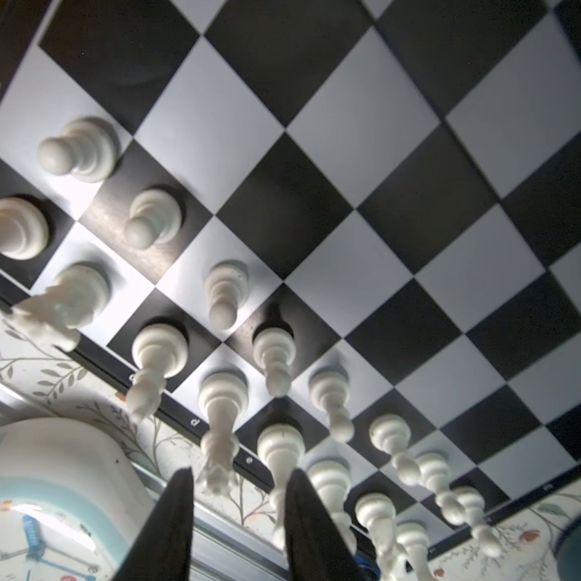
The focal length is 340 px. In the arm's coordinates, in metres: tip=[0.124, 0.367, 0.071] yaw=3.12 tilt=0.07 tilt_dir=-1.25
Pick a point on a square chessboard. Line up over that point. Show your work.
Square chessboard: at (350, 131)
Going straight down, the gripper lands at: (239, 442)
Gap right in the image ≈ 0.032 m
Gap up in the image ≈ 0.086 m
Image right, in the arm's axes = (cos(yaw), sin(yaw)) = (cos(3.12), sin(3.12)) = (-1.000, 0.022)
Image up, in the arm's axes = (-sin(yaw), cos(yaw)) = (-0.022, -1.000)
Move = gap right × image right + gap up × image up = 0.032 × (-1.000, 0.022) + 0.086 × (-0.022, -1.000) = (-0.034, -0.085) m
Target = tip + move = (0.124, 0.367) + (-0.034, -0.085) = (0.090, 0.282) m
Length of the move = √((-0.034)² + (-0.085)²) = 0.092 m
Lined up to begin with (within 0.02 m)? 0.092 ≥ 0.02, so no
